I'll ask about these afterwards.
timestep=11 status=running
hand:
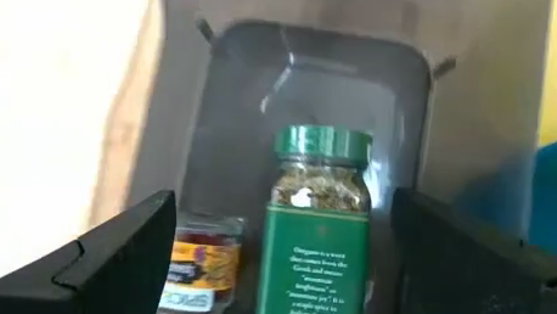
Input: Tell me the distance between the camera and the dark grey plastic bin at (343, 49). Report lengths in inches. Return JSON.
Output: {"answer_in": 8.5}
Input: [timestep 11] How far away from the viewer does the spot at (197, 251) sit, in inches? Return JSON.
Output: {"answer_in": 6.5}
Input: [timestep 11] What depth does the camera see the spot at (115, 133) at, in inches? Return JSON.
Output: {"answer_in": 8.4}
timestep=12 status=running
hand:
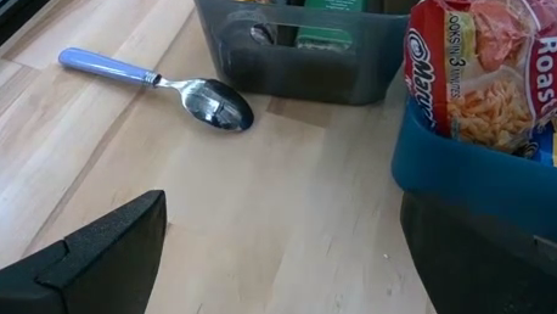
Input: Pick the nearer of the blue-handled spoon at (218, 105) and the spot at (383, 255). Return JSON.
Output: {"answer": "spot at (383, 255)"}
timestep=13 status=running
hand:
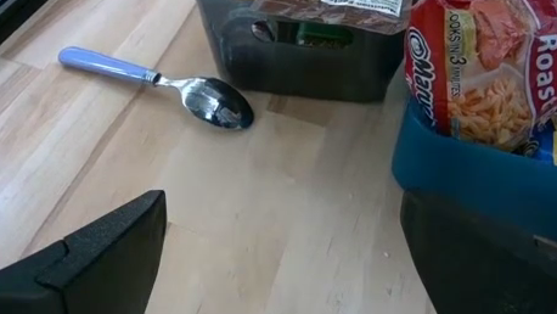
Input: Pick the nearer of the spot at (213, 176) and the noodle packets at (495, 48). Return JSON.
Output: {"answer": "noodle packets at (495, 48)"}
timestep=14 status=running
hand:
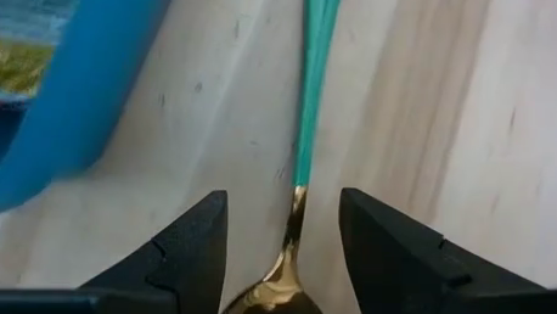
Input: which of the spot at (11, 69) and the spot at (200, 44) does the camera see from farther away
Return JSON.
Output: {"answer": "spot at (200, 44)"}
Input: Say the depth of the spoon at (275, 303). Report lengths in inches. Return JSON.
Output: {"answer_in": 4.7}
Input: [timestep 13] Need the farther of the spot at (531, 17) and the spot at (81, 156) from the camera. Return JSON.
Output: {"answer": "spot at (81, 156)"}
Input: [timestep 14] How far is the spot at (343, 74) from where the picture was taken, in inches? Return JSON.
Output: {"answer_in": 5.3}
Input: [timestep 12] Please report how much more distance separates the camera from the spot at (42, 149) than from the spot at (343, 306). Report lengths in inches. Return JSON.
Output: {"answer_in": 1.8}
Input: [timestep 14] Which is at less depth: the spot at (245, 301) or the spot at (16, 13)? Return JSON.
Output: {"answer": "spot at (16, 13)"}
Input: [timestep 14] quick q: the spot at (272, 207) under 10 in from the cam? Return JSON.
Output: {"answer": true}
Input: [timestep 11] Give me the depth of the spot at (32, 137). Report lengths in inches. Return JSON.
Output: {"answer_in": 8.4}
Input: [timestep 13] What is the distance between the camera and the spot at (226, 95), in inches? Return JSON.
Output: {"answer_in": 10.3}
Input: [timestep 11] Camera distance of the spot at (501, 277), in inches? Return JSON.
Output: {"answer_in": 2.8}
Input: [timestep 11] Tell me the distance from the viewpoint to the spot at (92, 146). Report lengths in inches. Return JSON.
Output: {"answer_in": 8.4}
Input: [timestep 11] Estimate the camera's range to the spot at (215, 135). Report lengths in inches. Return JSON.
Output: {"answer_in": 8.3}
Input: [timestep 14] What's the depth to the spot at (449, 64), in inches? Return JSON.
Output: {"answer_in": 5.6}
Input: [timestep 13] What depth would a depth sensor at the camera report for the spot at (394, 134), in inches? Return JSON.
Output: {"answer_in": 10.3}
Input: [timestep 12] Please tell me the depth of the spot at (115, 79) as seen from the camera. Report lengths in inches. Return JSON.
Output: {"answer_in": 11.2}
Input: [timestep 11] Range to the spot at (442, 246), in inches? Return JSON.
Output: {"answer_in": 3.4}
